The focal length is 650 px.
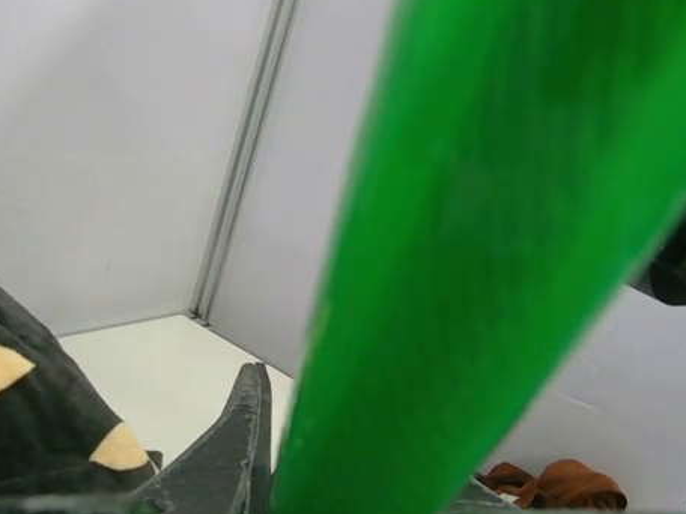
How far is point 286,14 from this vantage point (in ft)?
3.35

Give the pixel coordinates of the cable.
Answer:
(522,205)

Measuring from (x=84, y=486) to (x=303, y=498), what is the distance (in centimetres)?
49.1

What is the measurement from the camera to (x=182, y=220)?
1.02 m

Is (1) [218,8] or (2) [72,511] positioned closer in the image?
(2) [72,511]

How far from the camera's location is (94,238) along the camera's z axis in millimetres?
879

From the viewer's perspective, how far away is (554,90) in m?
0.05

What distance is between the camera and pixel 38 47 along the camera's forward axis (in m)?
0.72

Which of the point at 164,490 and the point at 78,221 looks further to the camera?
the point at 78,221

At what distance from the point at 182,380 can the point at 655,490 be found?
619 mm

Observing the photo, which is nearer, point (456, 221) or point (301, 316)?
point (456, 221)

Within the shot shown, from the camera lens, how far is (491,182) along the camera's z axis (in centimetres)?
5.5

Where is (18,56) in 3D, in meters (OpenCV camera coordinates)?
(-0.351, -0.217, 0.705)

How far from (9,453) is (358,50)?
28.83 inches

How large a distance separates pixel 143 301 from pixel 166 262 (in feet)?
0.23

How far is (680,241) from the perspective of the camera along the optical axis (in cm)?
31.5

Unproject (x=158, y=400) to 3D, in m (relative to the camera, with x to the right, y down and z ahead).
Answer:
(-0.225, 0.175, 0.777)

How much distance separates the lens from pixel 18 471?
466mm
